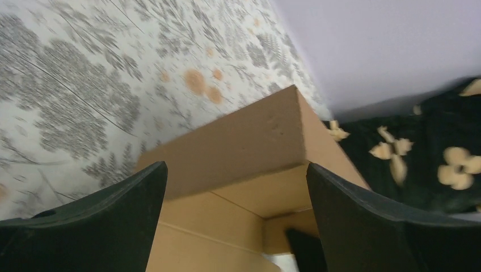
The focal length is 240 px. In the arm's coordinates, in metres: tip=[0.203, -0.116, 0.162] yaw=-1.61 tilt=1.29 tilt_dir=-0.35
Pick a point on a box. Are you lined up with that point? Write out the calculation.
Box: at (237, 161)
Where the gripper would land if lowered straight down: (125, 185)
Offset right in the image ≈ 0.016 m
Offset up in the image ≈ 0.009 m
Image right, in the arm's axes = (cos(yaw), sin(yaw)) = (cos(-1.61), sin(-1.61)) = (-0.039, -0.999)
Image up, in the arm's axes = (-sin(yaw), cos(yaw)) = (0.999, -0.039)
Move = offset right * image right + offset up * image up = 0.016 * (-0.039, -0.999) + 0.009 * (0.999, -0.039) = (0.008, -0.016) m
Goal = tip + move = (0.203, -0.116) + (0.008, -0.016) = (0.211, -0.132) m
Distance to move = sqrt(0.008^2 + (-0.016)^2) = 0.018 m
Lined up (within 0.02 m)? 0.018 < 0.02, so yes
